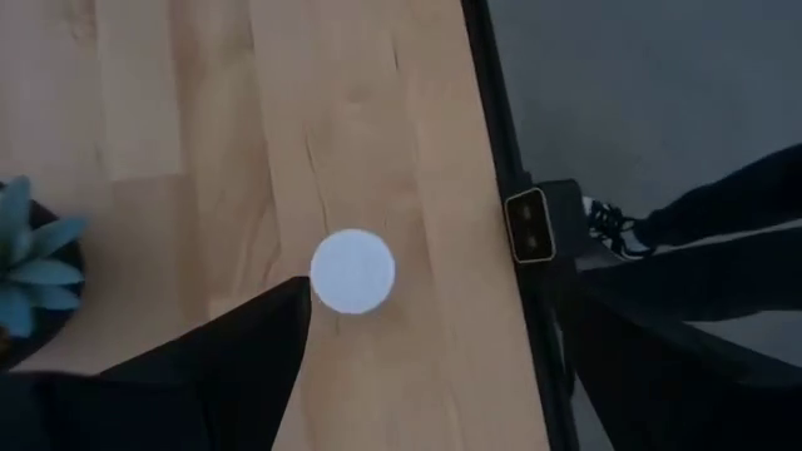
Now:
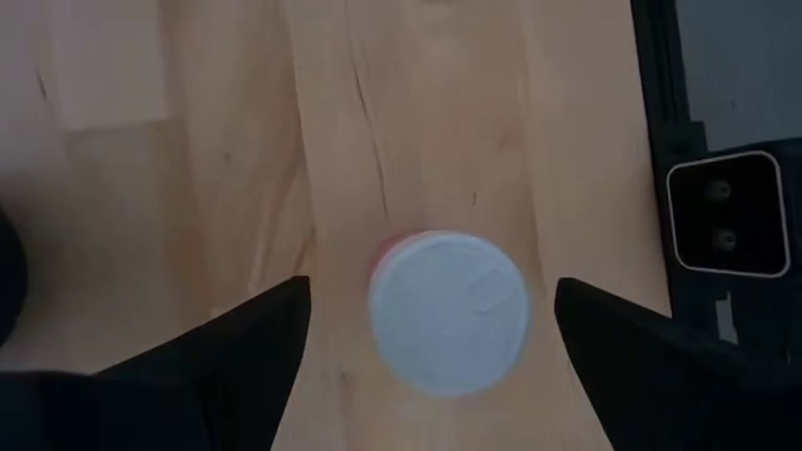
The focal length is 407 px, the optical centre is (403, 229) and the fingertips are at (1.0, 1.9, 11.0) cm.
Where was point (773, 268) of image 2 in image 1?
[548, 254]
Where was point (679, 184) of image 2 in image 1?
[511, 210]
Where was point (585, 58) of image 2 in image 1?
[454, 135]
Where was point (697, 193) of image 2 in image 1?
[519, 214]
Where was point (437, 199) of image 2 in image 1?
[361, 223]
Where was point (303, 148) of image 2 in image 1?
[272, 193]
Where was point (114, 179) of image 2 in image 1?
[144, 213]
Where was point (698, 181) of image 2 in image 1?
[519, 207]
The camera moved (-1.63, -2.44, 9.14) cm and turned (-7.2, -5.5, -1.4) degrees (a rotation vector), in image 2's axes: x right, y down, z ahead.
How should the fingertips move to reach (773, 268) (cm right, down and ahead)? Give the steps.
Match in image 1: (548, 254)
Lens distortion: small
Corrected for the turn = (548, 254) rotated by (7.2, 5.5, 1.4) degrees = (594, 207)
Shift in x = 594 − 773 = -179 px
Pixels from centre = 594 − 403 = 191 px
Depth = (focal length × move right − pixels from centre × move ahead) ÷ shift = (407 × (-1.63) − 191 × 9.14) ÷ (-179) = (-663.41 − 1745.74) ÷ (-179) = -2409.15 ÷ (-179) = 13.5 cm
Right of the camera ≈ 12.5 cm
Down from the camera ≈ 1.3 cm
Offset = (right, down, depth) − fingertips = (12.5, 1.3, 13.5) − (1.0, 1.9, 11.0) = (11.5, -0.6, 2.5) cm
Would the fingertips close on that exact spot? no
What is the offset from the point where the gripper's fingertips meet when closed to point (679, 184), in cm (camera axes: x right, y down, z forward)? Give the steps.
Match in image 1: (511, 210)
Lens distortion: small
Corrected for the turn = (511, 210) rotated by (7.2, 5.5, 1.4) degrees = (557, 160)
Shift in x = 557 − 679 = -122 px
Pixels from centre = 557 − 403 = 154 px
Depth = (focal length × move right − pixels from centre × move ahead) ÷ shift = (407 × (-1.63) − 154 × 9.14) ÷ (-122) = (-663.41 − 1407.56) ÷ (-122) = -2070.97 ÷ (-122) = 17.0 cm
Right of the camera ≈ 11.7 cm
Down from the camera ≈ -1.9 cm
Offset = (right, down, depth) − fingertips = (11.7, -1.9, 17.0) − (1.0, 1.9, 11.0) = (10.7, -3.8, 6.0) cm
Would the fingertips close on that exact spot? no
